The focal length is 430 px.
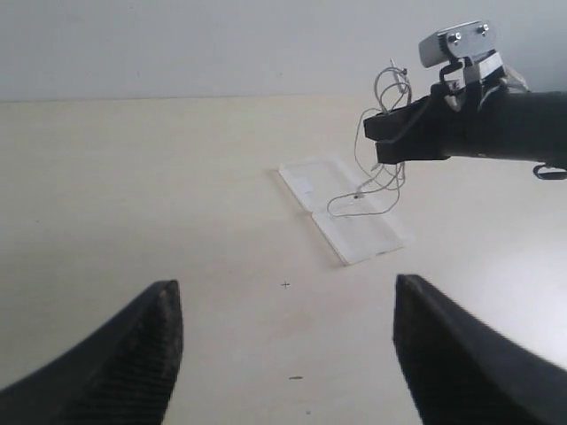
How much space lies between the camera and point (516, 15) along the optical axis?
0.954 metres

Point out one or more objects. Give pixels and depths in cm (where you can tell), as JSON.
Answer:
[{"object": "case", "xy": [341, 210], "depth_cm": 61.8}, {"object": "cable", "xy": [401, 173]}]

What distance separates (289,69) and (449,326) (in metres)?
0.734

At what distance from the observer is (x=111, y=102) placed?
26.11 inches

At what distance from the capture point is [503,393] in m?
0.065

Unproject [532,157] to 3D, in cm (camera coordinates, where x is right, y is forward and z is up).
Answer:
(19.6, 34.4, 2.8)

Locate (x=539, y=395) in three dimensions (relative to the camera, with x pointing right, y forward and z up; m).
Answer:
(0.037, 0.063, -0.029)

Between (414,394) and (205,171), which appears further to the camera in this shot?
(205,171)

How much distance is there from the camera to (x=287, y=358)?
1.430 ft

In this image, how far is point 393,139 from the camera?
420 mm

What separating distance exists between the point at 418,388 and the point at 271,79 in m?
0.719

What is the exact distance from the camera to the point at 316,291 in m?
0.504

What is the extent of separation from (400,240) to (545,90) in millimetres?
944

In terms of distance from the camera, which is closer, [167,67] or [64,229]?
[64,229]

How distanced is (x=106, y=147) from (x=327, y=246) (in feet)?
1.057

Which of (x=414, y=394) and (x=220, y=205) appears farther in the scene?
(x=220, y=205)

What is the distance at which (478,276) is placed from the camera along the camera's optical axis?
1.941 feet

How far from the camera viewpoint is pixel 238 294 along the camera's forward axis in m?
0.474
